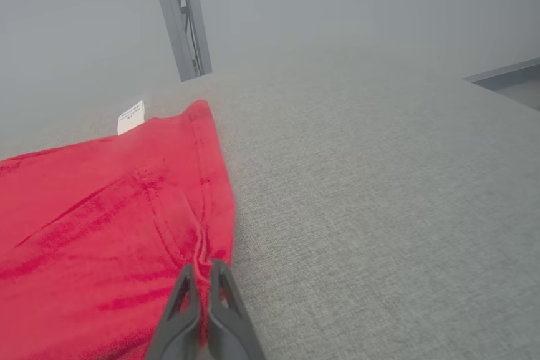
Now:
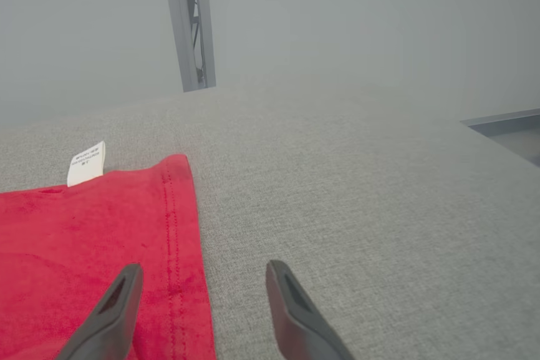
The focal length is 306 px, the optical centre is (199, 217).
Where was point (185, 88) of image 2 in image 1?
[182, 78]
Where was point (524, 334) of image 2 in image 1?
[525, 253]
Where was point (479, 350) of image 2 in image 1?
[484, 270]
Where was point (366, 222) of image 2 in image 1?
[372, 174]
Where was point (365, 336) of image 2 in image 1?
[380, 269]
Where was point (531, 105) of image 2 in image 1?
[532, 54]
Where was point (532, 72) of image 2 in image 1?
[530, 21]
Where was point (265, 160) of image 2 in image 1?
[272, 131]
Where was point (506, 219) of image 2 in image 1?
[503, 157]
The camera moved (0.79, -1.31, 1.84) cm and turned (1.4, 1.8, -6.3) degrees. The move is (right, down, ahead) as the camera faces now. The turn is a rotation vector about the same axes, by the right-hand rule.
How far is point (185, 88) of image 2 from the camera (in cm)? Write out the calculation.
Same point in image 1: (182, 78)
Lens distortion: small
With the camera's turn undone = (182, 78) rotated by (-1.4, -1.8, 6.3) degrees = (187, 85)
Disparity in y = 85 - 88 = -3 px, too small to triangulate
Depth by eye ≈ 61.5 cm
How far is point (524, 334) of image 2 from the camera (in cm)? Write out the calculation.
Same point in image 1: (525, 253)
Lens distortion: too large to triangulate
Depth by eye ≈ 12.2 cm
